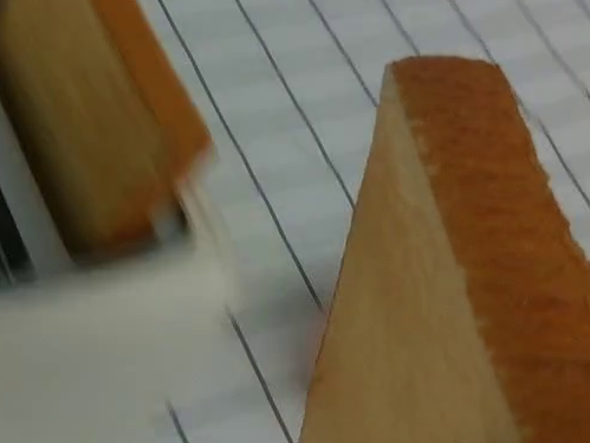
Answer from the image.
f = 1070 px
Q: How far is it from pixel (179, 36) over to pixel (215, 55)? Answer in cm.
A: 2
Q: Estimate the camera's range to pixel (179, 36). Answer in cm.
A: 59
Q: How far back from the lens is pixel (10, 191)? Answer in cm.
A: 31
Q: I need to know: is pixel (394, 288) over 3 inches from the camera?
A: yep
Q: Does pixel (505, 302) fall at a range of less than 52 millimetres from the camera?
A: nope
